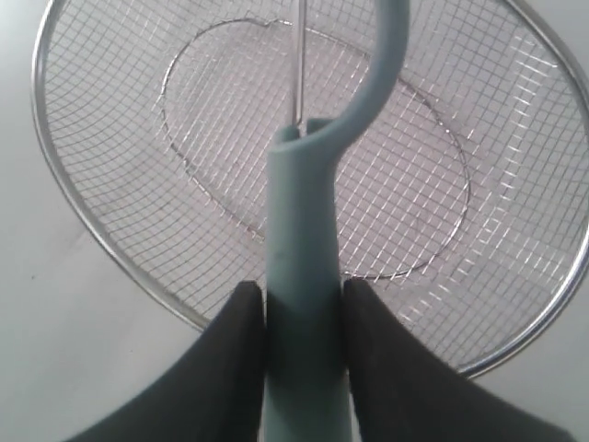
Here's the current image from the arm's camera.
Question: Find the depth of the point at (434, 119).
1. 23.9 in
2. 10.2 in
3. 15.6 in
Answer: 2

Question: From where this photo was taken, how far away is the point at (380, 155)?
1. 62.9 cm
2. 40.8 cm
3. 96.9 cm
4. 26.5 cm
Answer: 4

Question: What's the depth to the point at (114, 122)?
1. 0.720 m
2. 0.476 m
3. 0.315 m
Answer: 3

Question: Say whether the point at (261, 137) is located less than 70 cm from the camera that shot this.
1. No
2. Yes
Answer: 2

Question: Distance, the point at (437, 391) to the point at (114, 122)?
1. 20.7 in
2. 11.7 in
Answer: 2

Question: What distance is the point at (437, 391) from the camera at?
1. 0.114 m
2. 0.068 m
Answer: 2

